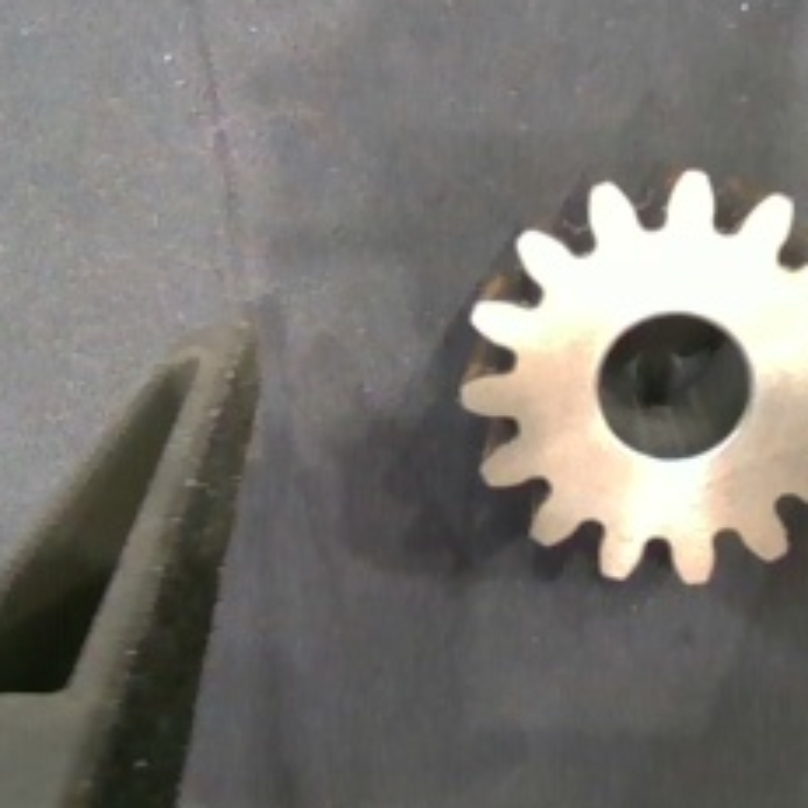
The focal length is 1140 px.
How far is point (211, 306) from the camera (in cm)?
13.8
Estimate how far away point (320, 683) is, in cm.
15.0
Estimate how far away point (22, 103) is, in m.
0.13
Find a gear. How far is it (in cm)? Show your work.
Pixel: (669, 397)
Endpoints: (666, 546), (684, 176)
Size in pixels = √((684 − 666)² + (546 − 176)²) = 370 px
Real size ≈ 3.8 cm
Depth = focal length × real size ÷ size in pixels = 1140 × 3.8 ÷ 370 = 11.7 cm
